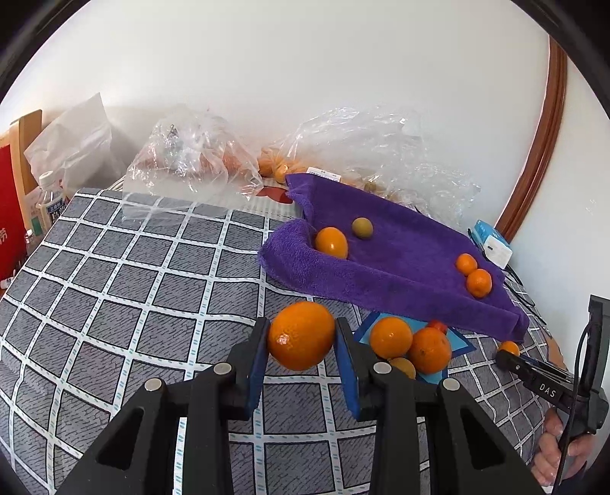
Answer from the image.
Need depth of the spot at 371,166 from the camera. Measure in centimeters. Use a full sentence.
In camera coordinates, the spot at 371,166 has a depth of 40.8 cm.
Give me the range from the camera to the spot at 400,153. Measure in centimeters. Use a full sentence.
The depth of the spot at 400,153 is 40.5 cm.
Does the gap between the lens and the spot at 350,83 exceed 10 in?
yes
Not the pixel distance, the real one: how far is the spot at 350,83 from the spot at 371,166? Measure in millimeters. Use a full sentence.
Between the spot at 350,83 and the spot at 371,166, the distance is 178 mm.
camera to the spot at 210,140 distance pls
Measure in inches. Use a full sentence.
The depth of the spot at 210,140 is 10.8 in.
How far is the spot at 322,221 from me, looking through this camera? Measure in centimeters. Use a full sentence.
The spot at 322,221 lies at roughly 29.4 cm from the camera.
